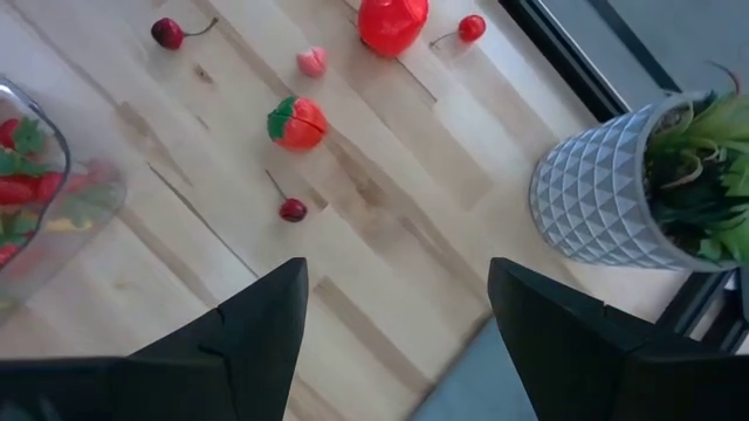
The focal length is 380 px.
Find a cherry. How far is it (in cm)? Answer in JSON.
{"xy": [167, 33], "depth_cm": 30.5}
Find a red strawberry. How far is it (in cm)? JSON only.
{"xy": [25, 197], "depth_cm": 26.8}
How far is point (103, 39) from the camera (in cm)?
31.2
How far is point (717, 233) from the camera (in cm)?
23.8
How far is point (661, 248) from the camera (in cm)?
26.1
